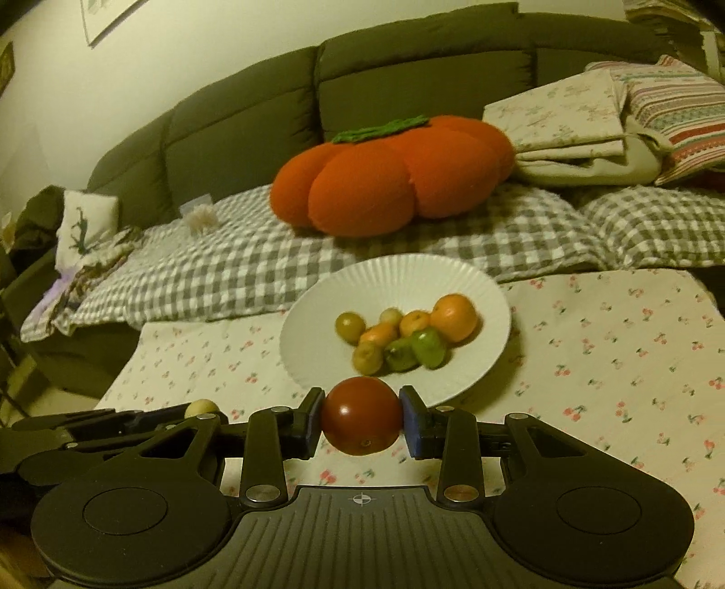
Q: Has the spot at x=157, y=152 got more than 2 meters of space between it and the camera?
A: nope
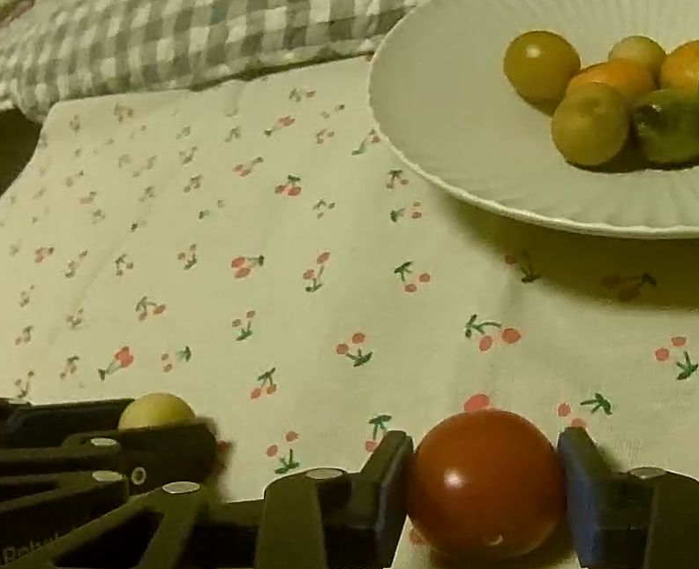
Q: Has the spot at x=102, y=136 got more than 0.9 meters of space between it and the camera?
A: nope
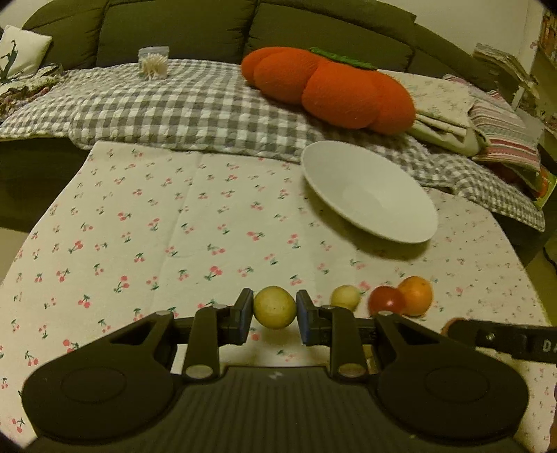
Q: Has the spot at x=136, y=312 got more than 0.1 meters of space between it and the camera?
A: yep
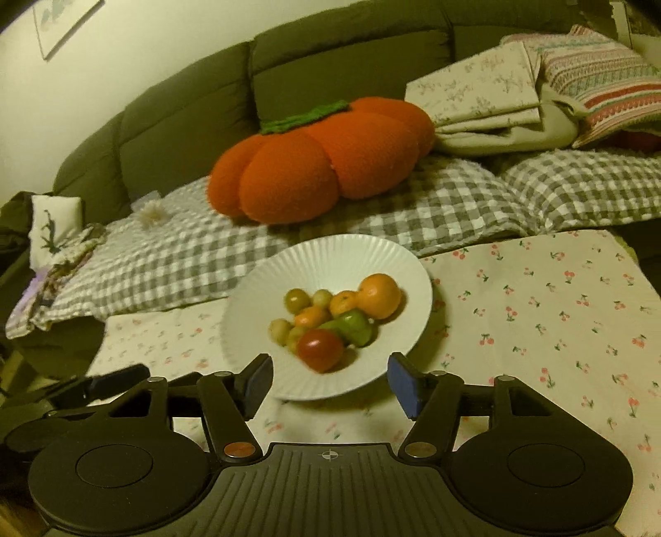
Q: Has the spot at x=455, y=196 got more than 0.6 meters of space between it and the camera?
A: nope
